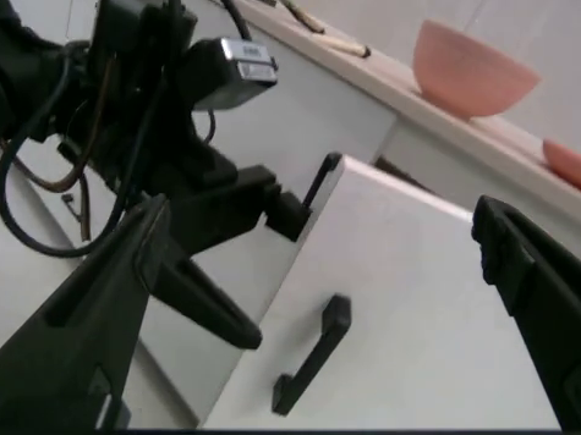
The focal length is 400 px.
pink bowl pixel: (475, 70)
